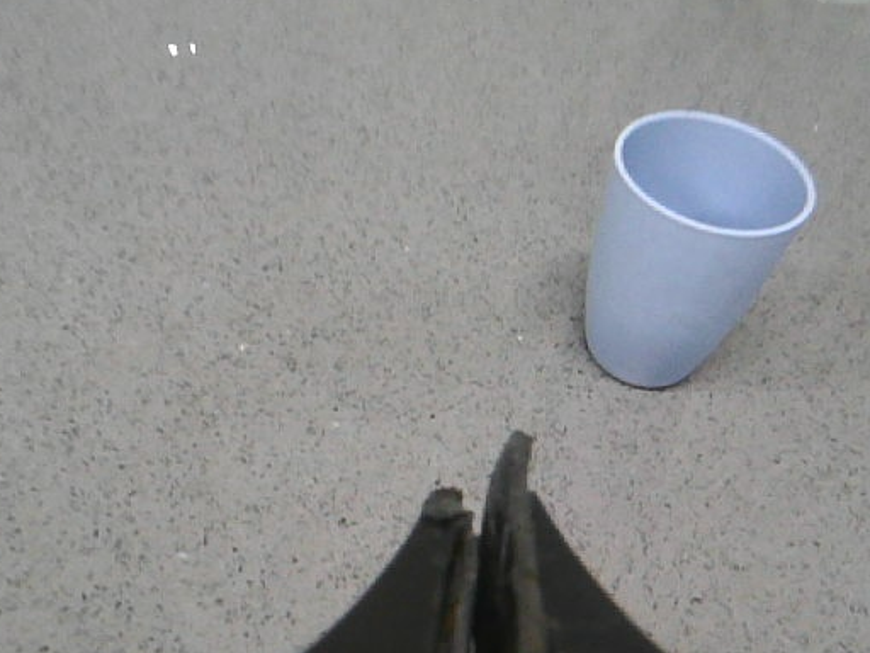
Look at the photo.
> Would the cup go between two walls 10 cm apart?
Yes
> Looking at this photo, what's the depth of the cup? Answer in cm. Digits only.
36.9
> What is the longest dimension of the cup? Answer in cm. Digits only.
11.8
